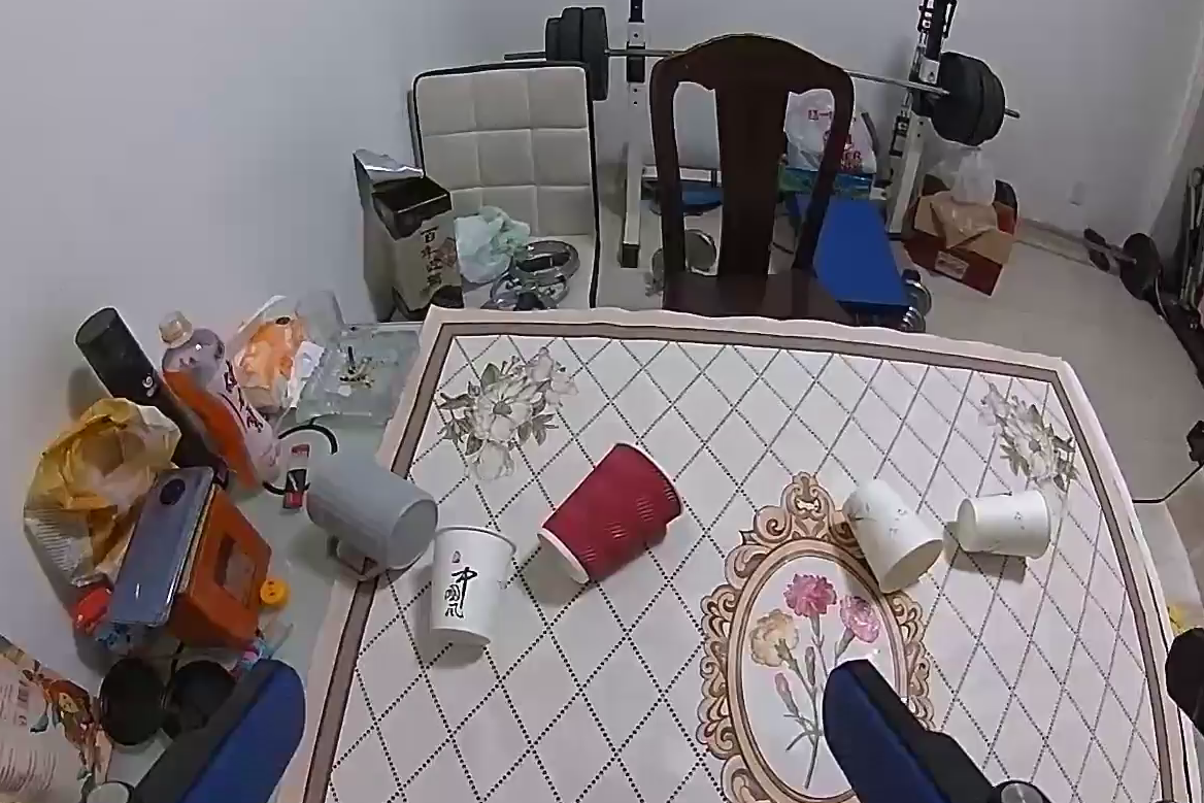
**Question:** Would the grey cup at (374, 511) be in the half of this photo touching the neighbouring image if the neighbour went on the right?
**Answer:** No

**Question:** If the photo were cut vertically halfway between the grey cup at (374, 511) and the red cup at (620, 511), would the grey cup at (374, 511) be on the right or left piece?
**Answer:** Left

